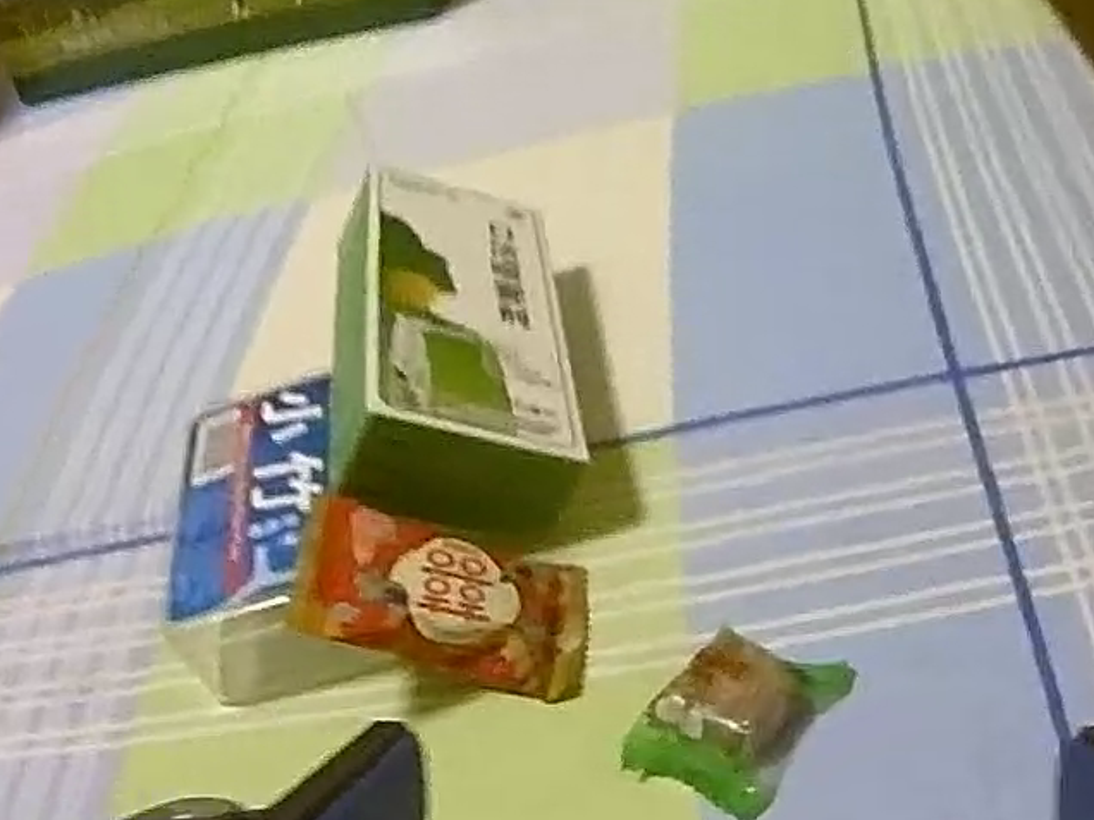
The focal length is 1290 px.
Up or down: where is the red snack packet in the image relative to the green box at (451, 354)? down
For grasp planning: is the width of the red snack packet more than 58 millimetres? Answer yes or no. no
